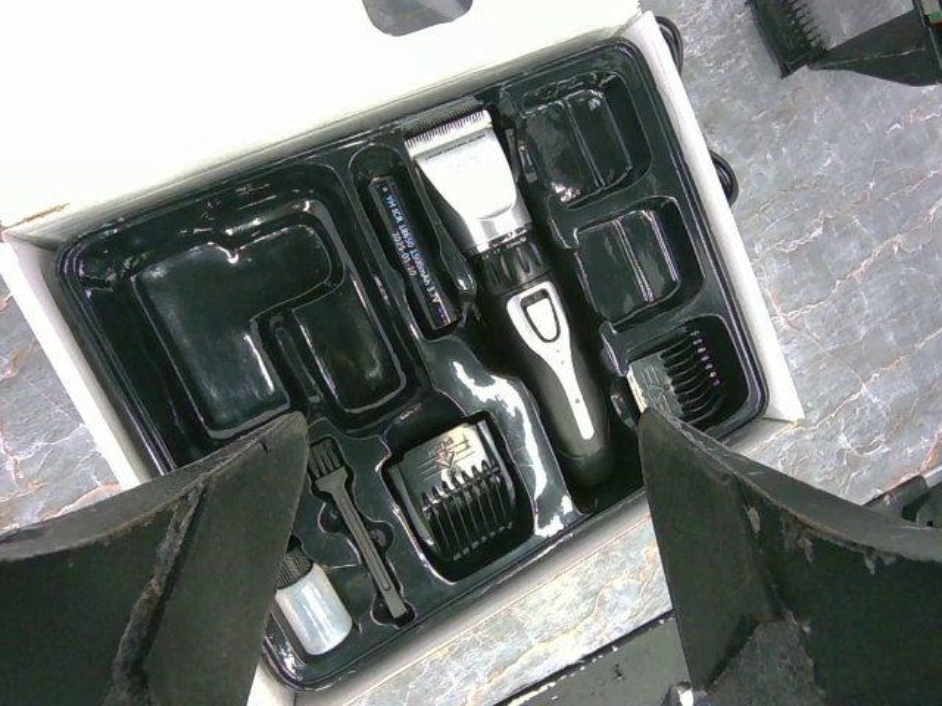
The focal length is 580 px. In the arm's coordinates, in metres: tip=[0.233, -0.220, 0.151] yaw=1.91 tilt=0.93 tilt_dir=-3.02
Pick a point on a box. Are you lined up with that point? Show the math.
Box: pixel (31, 243)
Going straight down, the gripper lands at: (413, 403)
Gap right in the picture ≈ -0.133 m
Gap up in the picture ≈ 0.059 m
Picture right, in the arm's axes = (cos(yaw), sin(yaw)) = (cos(1.91), sin(1.91)) = (-0.333, 0.943)
Picture up, in the arm's axes = (-sin(yaw), cos(yaw)) = (-0.943, -0.333)
Move = gap right × picture right + gap up × picture up = -0.133 × (-0.333, 0.943) + 0.059 × (-0.943, -0.333) = (-0.011, -0.145) m
New position = tip + move = (0.233, -0.220) + (-0.011, -0.145) = (0.222, -0.365) m
Distance to move = √((-0.011)² + (-0.145)²) = 0.145 m
Lined up (within 0.02 m)? 0.145 ≥ 0.02, so no
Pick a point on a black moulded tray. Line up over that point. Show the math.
Black moulded tray: pixel (240, 302)
Going straight down, the gripper lands at: (413, 403)
Gap right in the picture ≈ -0.071 m
Gap up in the picture ≈ 0.043 m
Picture right, in the arm's axes = (cos(yaw), sin(yaw)) = (cos(1.91), sin(1.91)) = (-0.333, 0.943)
Picture up, in the arm's axes = (-sin(yaw), cos(yaw)) = (-0.943, -0.333)
Move = gap right × picture right + gap up × picture up = -0.071 × (-0.333, 0.943) + 0.043 × (-0.943, -0.333) = (-0.017, -0.081) m
New position = tip + move = (0.233, -0.220) + (-0.017, -0.081) = (0.216, -0.301) m
Distance to move = √((-0.017)² + (-0.081)²) = 0.083 m
Lined up already (within 0.02 m)? 0.083 ≥ 0.02, so no
